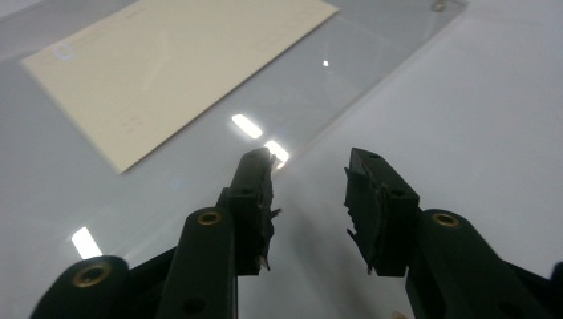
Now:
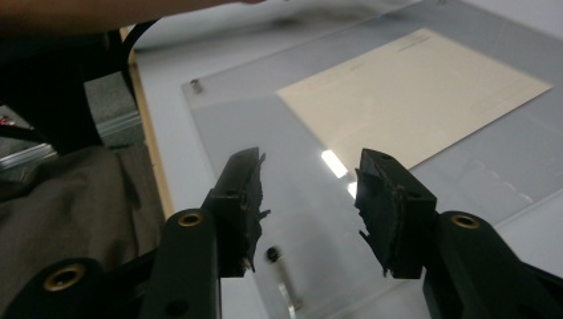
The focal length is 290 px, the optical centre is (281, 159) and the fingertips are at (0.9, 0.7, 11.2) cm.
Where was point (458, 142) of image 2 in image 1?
[249, 80]
